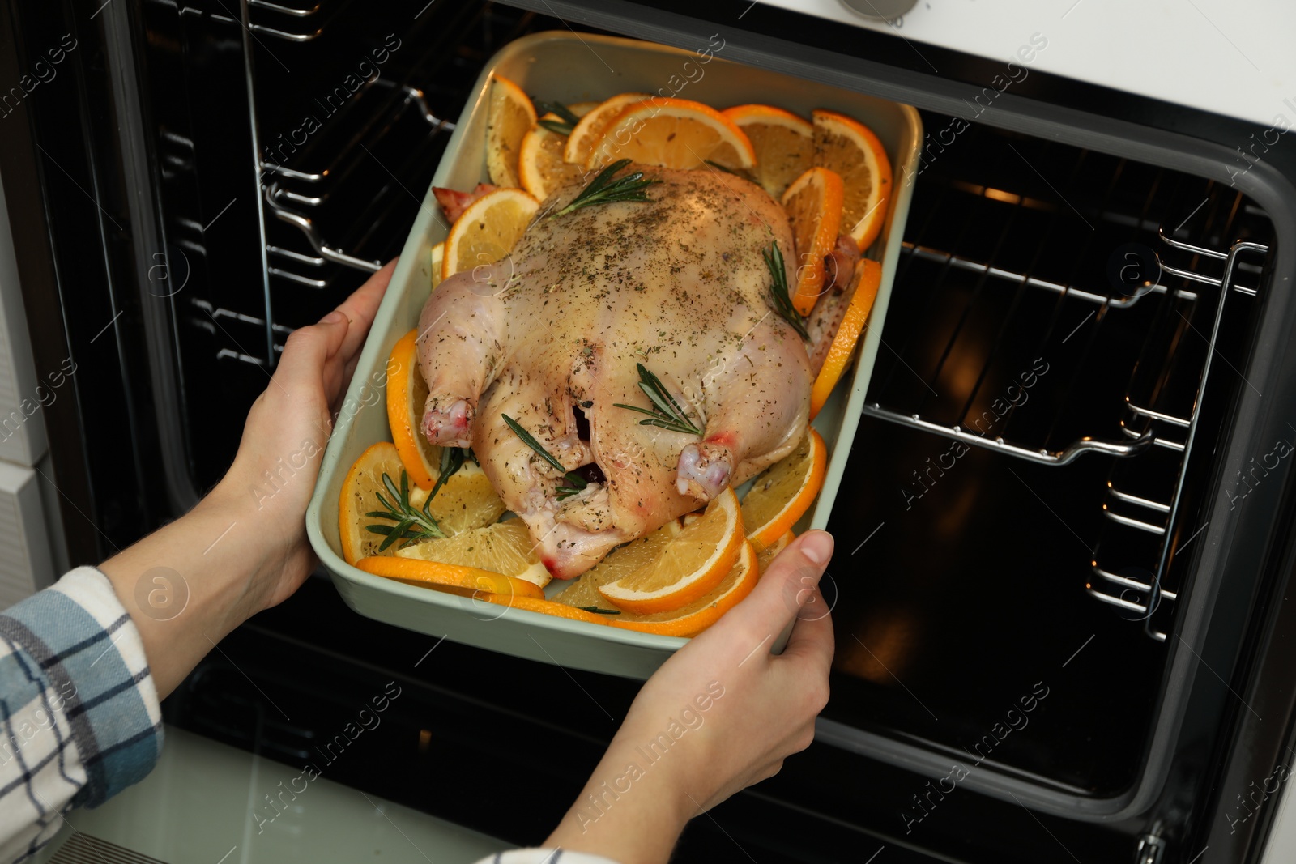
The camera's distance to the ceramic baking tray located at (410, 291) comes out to 89.0 centimetres.
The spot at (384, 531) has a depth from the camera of 84.7 centimetres.
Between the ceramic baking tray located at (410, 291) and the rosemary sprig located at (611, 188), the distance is 11.5 centimetres.
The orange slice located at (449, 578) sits 80.2 centimetres from the camera.
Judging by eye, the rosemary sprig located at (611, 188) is 90.1 centimetres from the camera.
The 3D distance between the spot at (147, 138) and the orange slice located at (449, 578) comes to 24.8 centimetres.
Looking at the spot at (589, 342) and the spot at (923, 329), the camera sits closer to the spot at (589, 342).
